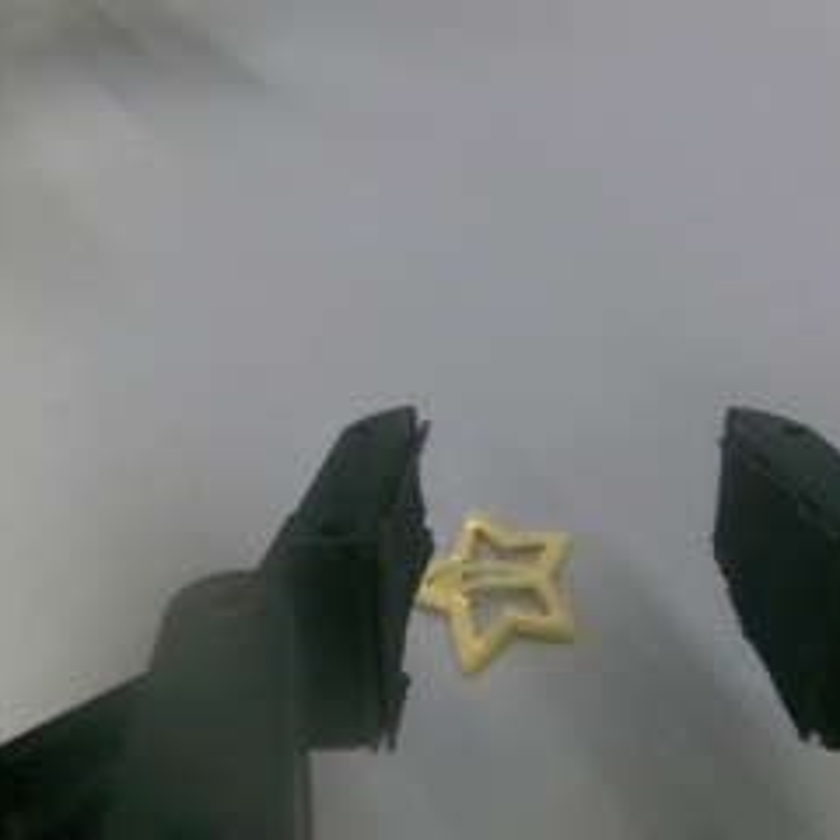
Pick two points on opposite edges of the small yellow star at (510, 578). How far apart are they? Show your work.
True size ≈ 2.5 cm
Opposite edges: (431, 608), (562, 559)
Size in pixels = √((562 - 431)² + (608 - 559)²) = 140 px
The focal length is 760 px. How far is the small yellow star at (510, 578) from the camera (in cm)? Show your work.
Distance = focal length · true size / size in pixels = 760 · 2.5 / 140 = 13.6 cm
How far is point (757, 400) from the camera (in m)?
0.157
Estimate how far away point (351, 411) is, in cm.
16.3
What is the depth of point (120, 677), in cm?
12.7
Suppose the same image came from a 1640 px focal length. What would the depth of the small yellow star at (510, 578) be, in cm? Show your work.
Distance = focal length · true size / size in pixels = 1640 · 2.5 / 140 = 29.3 cm
